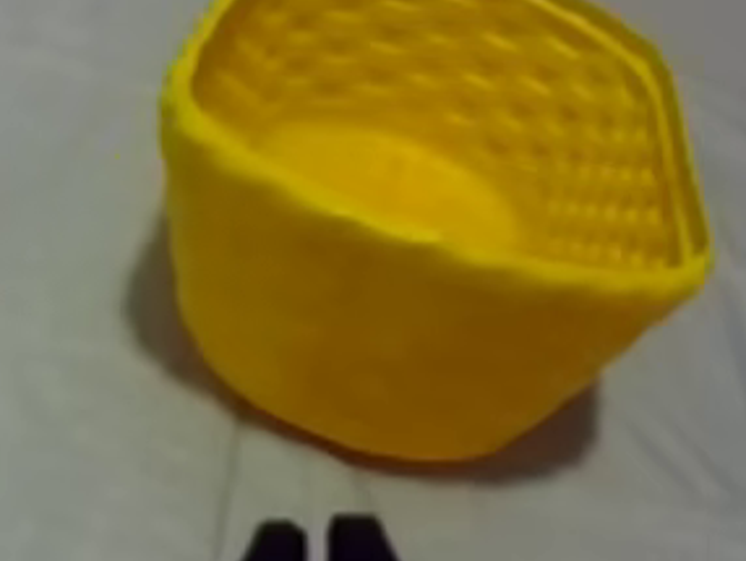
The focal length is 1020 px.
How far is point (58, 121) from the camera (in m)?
0.427
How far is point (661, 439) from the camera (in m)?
0.392
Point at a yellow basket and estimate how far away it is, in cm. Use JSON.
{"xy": [452, 183], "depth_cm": 46.9}
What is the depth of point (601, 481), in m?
0.369
